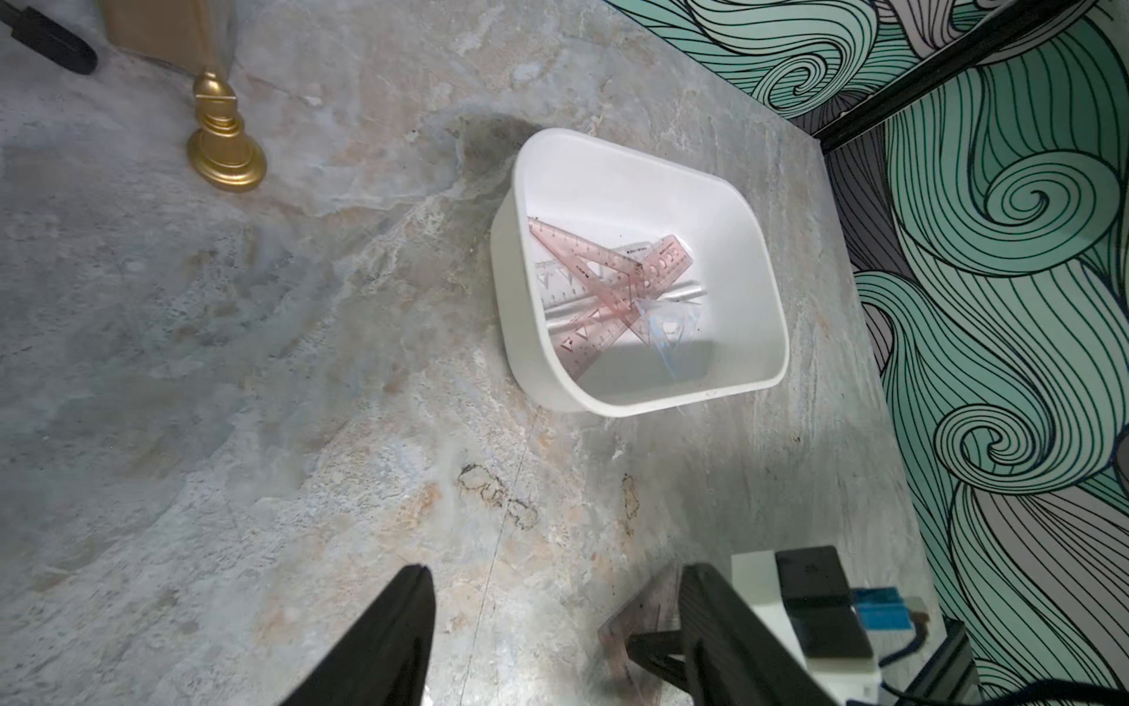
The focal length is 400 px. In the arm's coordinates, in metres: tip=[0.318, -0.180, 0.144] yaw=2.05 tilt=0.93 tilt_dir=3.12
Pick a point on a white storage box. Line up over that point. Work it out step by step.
White storage box: pixel (593, 187)
Going straight down, the gripper lands at: (417, 537)
Offset right in the image ≈ 0.095 m
Offset up in the image ≈ 0.219 m
Image right, in the arm's axes = (cos(yaw), sin(yaw)) = (cos(2.05), sin(2.05)) = (-0.461, 0.887)
Image up, in the arm's axes = (-sin(yaw), cos(yaw)) = (-0.887, -0.461)
Move = offset right × image right + offset up × image up = 0.095 × (-0.461, 0.887) + 0.219 × (-0.887, -0.461) = (-0.238, -0.017) m
Target = tip + move = (0.318, -0.180) + (-0.238, -0.017) = (0.080, -0.197) m
Length of the move = √((-0.238)² + (-0.017)²) = 0.239 m
Lined up already (within 0.02 m)? 0.239 ≥ 0.02, so no
